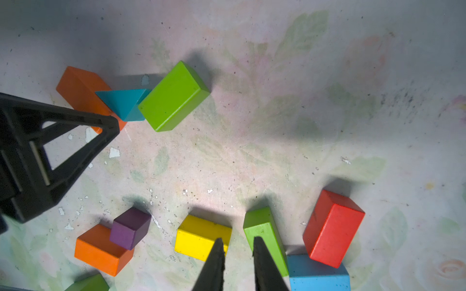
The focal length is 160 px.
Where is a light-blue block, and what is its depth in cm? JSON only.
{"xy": [311, 275], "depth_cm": 16.8}
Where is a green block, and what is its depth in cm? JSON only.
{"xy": [182, 91], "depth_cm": 14.8}
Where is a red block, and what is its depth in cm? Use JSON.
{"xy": [337, 216], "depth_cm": 15.0}
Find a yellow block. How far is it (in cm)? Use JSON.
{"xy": [198, 232], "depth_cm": 18.1}
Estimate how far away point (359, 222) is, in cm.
14.8
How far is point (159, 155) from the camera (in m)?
0.197
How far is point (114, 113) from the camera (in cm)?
16.6
